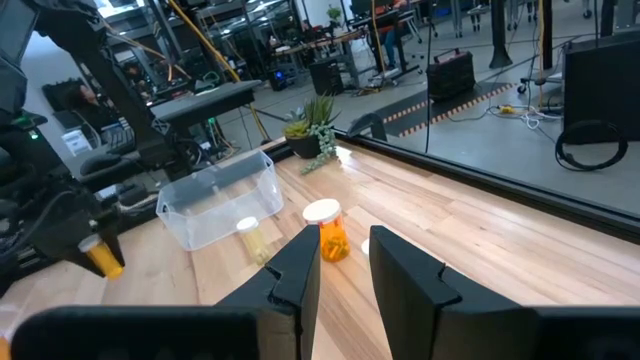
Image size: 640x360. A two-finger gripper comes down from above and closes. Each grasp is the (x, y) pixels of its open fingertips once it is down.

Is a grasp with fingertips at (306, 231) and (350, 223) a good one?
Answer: Yes

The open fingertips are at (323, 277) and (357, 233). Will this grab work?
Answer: No

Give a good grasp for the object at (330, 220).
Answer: [[302, 237], [353, 220]]

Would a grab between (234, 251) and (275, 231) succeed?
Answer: Yes

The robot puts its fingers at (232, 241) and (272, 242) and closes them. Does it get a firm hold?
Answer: Yes

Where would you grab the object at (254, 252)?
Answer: [[239, 248], [270, 233]]

